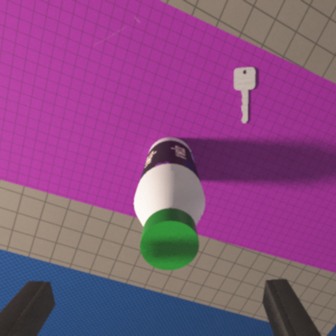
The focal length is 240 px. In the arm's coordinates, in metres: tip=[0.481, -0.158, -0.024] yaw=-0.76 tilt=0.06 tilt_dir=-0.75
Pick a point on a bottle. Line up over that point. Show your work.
Bottle: at (169, 201)
Where the gripper would land: (162, 245)
Gap right in the image ≈ 0.004 m
Gap up in the image ≈ 0.013 m
Image right, in the arm's axes = (cos(yaw), sin(yaw)) = (cos(-0.76), sin(-0.76)) = (0.725, -0.689)
Image up, in the arm's axes = (-sin(yaw), cos(yaw)) = (0.689, 0.725)
Move = gap right · image right + gap up · image up = 0.004 · (0.725, -0.689) + 0.013 · (0.689, 0.725) = (0.012, 0.007) m
Target = tip + move = (0.481, -0.158) + (0.012, 0.007) = (0.493, -0.151) m
Distance to move = √(0.012² + 0.007²) = 0.014 m
Lined up before the move (within 0.02 m)? 0.014 < 0.02, so yes
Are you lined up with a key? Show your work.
Key: at (244, 86)
Where the gripper would land: (162, 245)
Gap right in the image ≈ 0.080 m
Gap up in the image ≈ 0.076 m
Image right, in the arm's axes = (cos(yaw), sin(yaw)) = (cos(-0.76), sin(-0.76)) = (0.725, -0.689)
Image up, in the arm's axes = (-sin(yaw), cos(yaw)) = (0.689, 0.725)
Move = gap right · image right + gap up · image up = 0.080 · (0.725, -0.689) + 0.076 · (0.689, 0.725) = (0.110, 0.000) m
Target = tip + move = (0.481, -0.158) + (0.110, 0.000) = (0.591, -0.158) m
Distance to move = √(0.110² + 0.000²) = 0.110 m
Lined up (within 0.02 m)? 0.110 ≥ 0.02, so no
